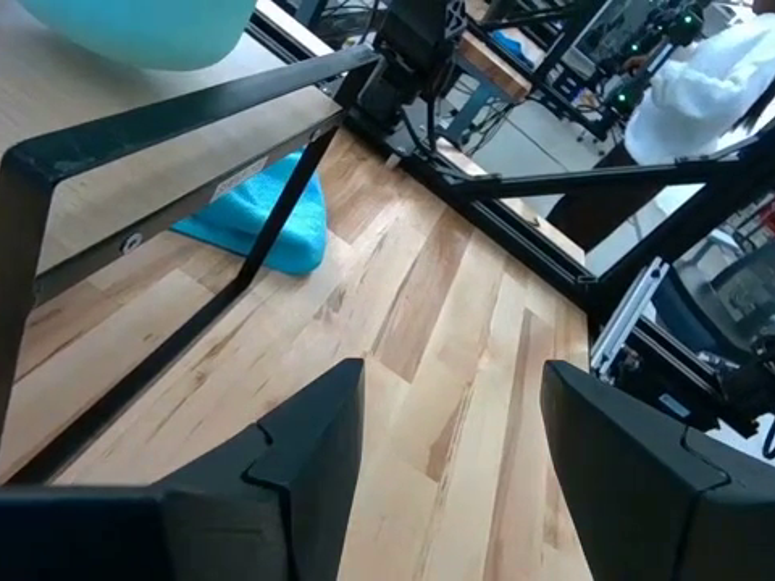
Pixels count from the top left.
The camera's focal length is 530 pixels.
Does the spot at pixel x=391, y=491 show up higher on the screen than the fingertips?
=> No.
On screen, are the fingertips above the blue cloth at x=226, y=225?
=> No.
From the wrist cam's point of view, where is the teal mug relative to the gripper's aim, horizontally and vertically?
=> I'd say 85 millimetres to the left and 77 millimetres up.
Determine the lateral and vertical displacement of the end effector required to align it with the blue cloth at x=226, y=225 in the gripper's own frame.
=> In the end effector's frame, pointing the fingers straight at the blue cloth at x=226, y=225 calls for a shift of 146 millimetres to the left and 25 millimetres down.
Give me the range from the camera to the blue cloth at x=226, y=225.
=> 375 millimetres from the camera.
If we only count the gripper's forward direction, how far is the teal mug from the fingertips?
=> About 83 millimetres along the axis.
